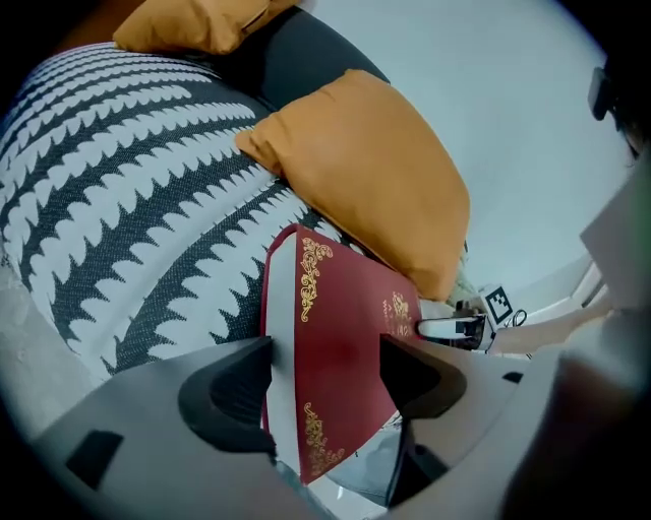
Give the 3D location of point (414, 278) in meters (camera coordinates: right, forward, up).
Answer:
(0.172, 0.279, -0.039)

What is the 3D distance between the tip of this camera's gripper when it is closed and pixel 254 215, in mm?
131

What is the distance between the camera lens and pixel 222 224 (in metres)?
0.116

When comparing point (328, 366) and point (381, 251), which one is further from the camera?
point (381, 251)

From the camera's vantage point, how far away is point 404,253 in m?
0.246

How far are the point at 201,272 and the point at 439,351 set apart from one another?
147 millimetres

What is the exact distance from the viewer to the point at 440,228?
0.270m

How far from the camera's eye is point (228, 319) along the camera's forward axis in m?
0.094

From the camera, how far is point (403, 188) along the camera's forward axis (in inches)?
8.60

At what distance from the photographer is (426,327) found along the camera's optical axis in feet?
0.638

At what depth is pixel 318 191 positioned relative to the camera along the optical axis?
0.191m

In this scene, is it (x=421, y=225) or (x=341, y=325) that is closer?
(x=341, y=325)

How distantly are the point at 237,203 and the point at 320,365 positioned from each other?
0.500 feet

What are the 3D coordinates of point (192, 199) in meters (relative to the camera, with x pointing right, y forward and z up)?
(-0.114, 0.100, 0.051)

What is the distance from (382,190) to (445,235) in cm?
19.1

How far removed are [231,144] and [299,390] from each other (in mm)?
245

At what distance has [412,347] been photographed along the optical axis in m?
0.059

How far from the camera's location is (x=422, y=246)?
253 millimetres

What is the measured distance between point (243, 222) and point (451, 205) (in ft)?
1.334

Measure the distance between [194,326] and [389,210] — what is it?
25.4 cm

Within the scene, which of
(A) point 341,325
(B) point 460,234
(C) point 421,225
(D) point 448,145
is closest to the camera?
(A) point 341,325

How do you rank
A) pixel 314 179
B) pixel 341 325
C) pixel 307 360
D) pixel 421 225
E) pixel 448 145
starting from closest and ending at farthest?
pixel 307 360, pixel 341 325, pixel 314 179, pixel 421 225, pixel 448 145

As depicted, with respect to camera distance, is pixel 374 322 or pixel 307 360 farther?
pixel 374 322

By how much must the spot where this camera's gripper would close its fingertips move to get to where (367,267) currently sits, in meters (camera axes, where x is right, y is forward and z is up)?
(0.024, 0.011, 0.047)

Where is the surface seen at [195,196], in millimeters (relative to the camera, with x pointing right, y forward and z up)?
(-113, 103, 54)

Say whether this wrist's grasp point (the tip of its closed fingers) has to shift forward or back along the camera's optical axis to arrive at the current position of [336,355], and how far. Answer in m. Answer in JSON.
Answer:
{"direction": "back", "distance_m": 0.026}

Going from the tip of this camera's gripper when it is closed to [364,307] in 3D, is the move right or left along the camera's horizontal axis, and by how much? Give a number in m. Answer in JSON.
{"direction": "right", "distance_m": 0.019}
